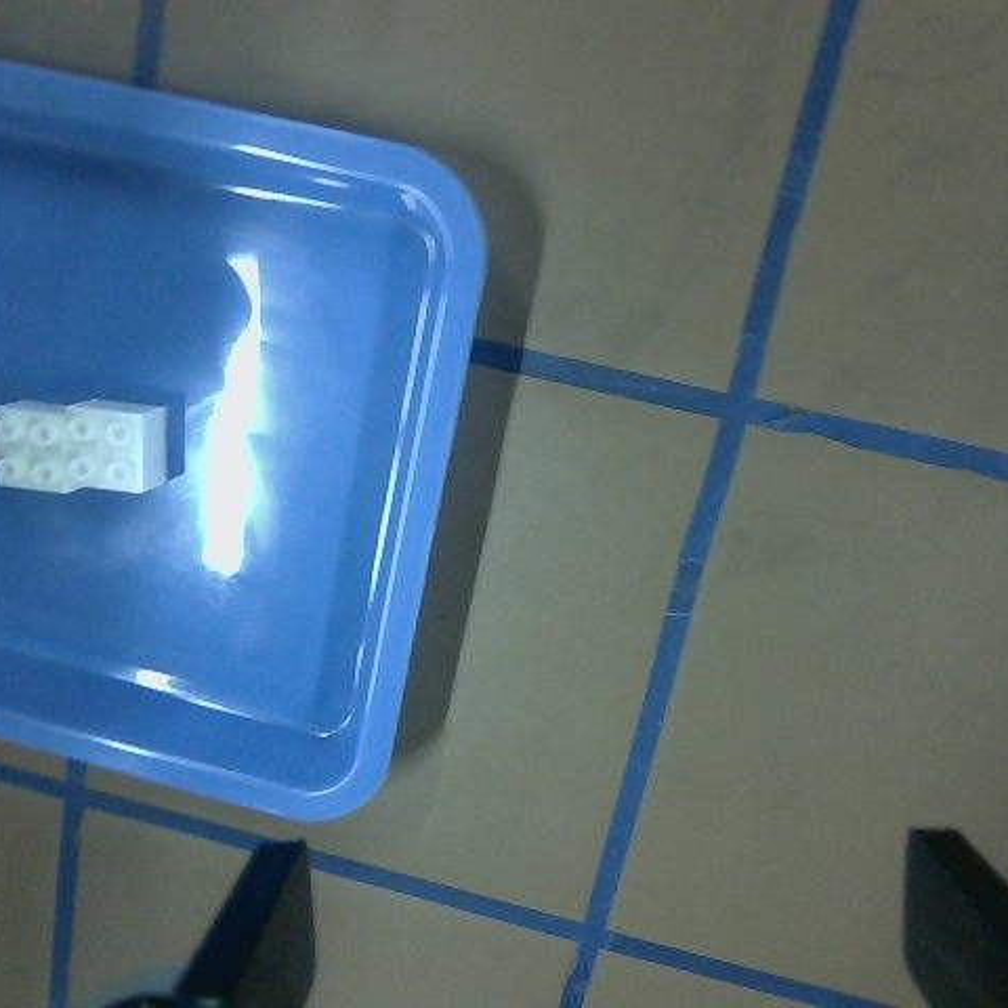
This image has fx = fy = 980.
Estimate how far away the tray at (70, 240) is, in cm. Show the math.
Actual span ≈ 26.7 cm
Edges: (52, 748), (180, 99)
Span in pixels = √((180 − 52)² + (748 − 99)²) = 662 px
Distance = focal length × actual span ÷ span in pixels = 980 × 26.7 ÷ 662 = 39.5 cm
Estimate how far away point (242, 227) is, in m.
0.374
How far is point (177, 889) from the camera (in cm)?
46.1
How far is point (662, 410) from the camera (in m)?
0.369
